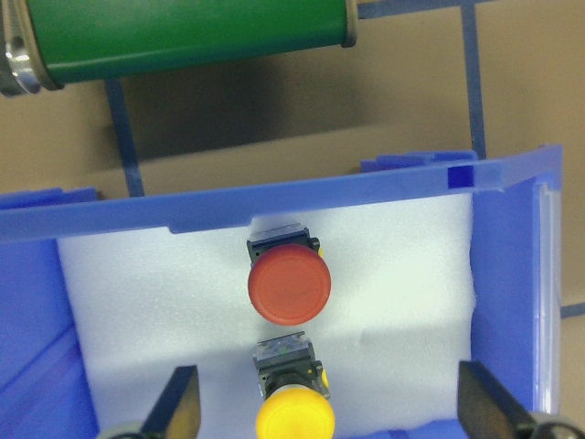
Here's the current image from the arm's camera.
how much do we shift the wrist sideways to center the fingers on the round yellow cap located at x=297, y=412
left: 1 cm
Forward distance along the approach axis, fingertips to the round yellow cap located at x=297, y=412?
about 4 cm
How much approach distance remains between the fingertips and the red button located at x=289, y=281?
about 3 cm
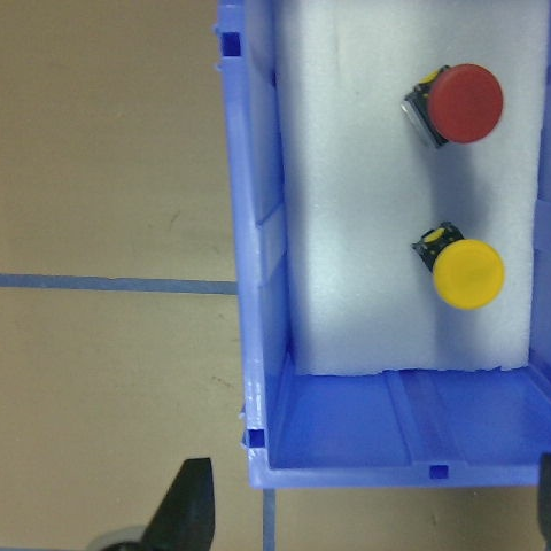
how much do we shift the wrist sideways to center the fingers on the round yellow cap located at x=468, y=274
right: 6 cm
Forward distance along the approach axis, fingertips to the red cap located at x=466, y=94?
about 12 cm
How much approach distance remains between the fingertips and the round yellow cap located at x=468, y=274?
about 13 cm
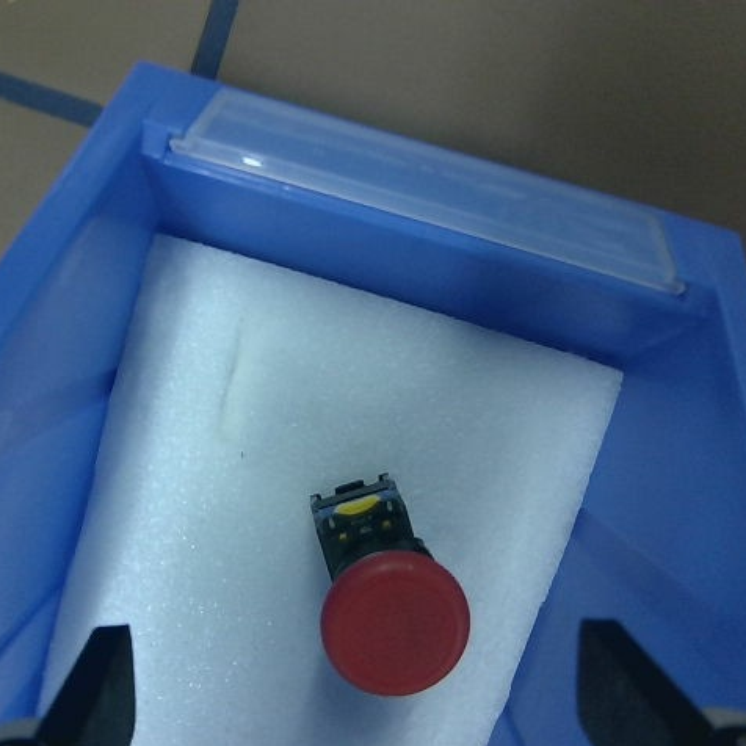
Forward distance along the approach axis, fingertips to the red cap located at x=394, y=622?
about 2 cm
